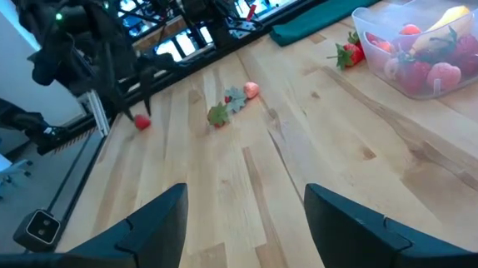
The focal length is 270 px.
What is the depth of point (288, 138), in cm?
35.0
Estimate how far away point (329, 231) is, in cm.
8.7
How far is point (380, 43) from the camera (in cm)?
30.7
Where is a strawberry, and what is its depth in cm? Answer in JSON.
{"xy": [350, 57], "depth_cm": 39.7}
